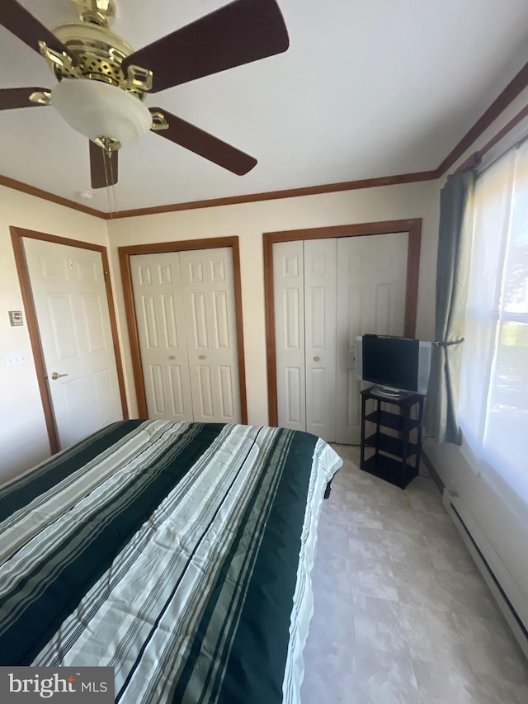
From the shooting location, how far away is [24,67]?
3.58ft

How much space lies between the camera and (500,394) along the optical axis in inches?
53.5

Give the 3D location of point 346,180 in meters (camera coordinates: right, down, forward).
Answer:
(0.65, -1.36, 2.27)

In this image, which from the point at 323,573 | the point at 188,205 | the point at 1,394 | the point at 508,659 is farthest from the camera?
the point at 188,205

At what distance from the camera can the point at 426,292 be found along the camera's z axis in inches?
90.0

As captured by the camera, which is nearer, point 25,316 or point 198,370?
point 25,316

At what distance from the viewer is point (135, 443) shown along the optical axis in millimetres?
1681

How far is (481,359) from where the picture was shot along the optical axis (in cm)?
152

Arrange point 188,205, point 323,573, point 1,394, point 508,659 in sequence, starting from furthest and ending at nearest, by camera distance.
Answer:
point 188,205, point 1,394, point 323,573, point 508,659

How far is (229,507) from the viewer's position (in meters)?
1.17

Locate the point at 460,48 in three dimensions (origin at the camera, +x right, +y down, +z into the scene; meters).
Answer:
(0.74, -1.14, 1.08)

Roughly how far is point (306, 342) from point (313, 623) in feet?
6.36

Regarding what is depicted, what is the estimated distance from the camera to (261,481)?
1340 millimetres

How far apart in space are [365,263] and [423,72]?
1.36 meters

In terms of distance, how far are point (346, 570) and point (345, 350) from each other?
165cm

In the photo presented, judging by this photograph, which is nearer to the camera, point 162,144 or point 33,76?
point 33,76

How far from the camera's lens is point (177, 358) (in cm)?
306

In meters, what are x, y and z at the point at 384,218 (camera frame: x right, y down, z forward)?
(0.97, -1.08, 2.33)

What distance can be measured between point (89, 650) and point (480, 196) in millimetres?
2355

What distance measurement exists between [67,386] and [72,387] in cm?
5

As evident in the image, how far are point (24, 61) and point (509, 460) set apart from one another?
2539 mm

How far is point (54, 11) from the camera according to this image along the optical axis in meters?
0.90

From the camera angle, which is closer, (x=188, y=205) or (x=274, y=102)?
(x=274, y=102)
